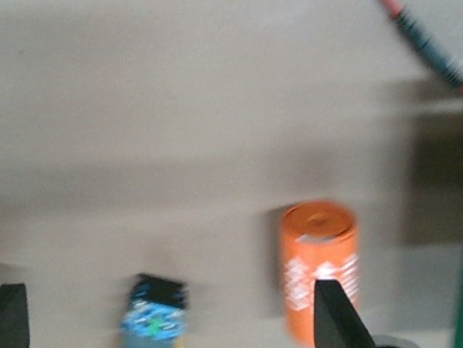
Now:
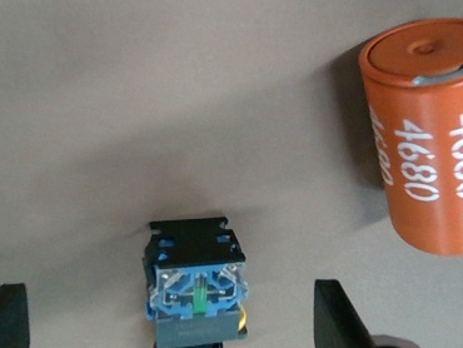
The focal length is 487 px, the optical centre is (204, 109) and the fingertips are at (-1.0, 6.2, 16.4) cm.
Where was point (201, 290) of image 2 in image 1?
[158, 321]
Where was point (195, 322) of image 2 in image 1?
[148, 339]
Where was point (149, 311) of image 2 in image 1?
[122, 325]
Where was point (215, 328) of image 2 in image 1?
out of view
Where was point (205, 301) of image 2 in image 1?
[158, 328]
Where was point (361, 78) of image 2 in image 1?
[279, 226]
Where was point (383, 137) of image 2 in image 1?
[283, 263]
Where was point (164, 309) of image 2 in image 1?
[132, 325]
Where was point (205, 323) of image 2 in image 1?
[153, 342]
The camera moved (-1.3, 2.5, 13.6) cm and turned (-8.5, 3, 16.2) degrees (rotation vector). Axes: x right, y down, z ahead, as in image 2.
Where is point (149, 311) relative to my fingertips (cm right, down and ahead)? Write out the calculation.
Same point in image 1: (122, 325)
Lens distortion: small
With the camera's turn undone = (122, 325) rotated by (8.5, -3, -16.2) degrees = (152, 262)
Disparity in y = 262 - 311 = -49 px
Pixels from centre = 262 - 109 = 153 px
Depth = (focal length * move down - pixels from centre * move ahead) / disparity = (487 * 2.5 - 153 * 13.6) / (-49) = (1217.5 - 2080.8) / (-49) = -863.3 / (-49) = 17.6 cm
Right of the camera = (x - centre x) * depth / focal length = (149 - 204) * 17.6 / 487 = -2.0 cm
Down from the camera = (y - centre y) * depth / focal length = (311 - 109) * 17.6 / 487 = 7.3 cm
Offset = (right, down, depth) - fingertips = (-2.0, 7.3, 17.6) - (-1.0, 6.2, 16.4) = (-1.0, 1.1, 1.2) cm
Between the fingers? maybe
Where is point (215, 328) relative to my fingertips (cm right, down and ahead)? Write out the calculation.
Same point in image 1: out of view, so can't triangulate
Depth by eye ~ 18.3 cm
Right of the camera = (x - centre x) * depth / focal length = (215 - 204) * 18.3 / 487 = 0.4 cm
Down from the camera = (y - centre y) * depth / focal length = (328 - 109) * 18.3 / 487 = 8.2 cm
Offset = (right, down, depth) - fingertips = (0.4, 8.2, 18.3) - (-1.0, 6.2, 16.4) = (1.4, 2.0, 1.9) cm
Between the fingers? no
